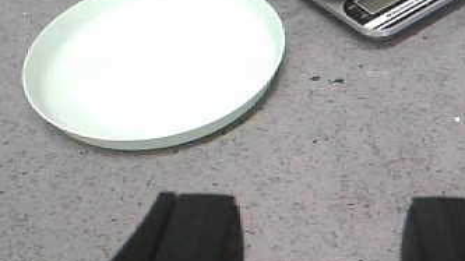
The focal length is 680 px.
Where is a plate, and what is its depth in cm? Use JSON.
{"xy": [154, 63], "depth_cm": 50.1}
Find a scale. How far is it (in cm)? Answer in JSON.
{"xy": [381, 2], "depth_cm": 52.0}
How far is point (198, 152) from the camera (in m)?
0.439
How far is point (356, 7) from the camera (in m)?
0.516
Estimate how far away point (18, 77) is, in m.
0.503
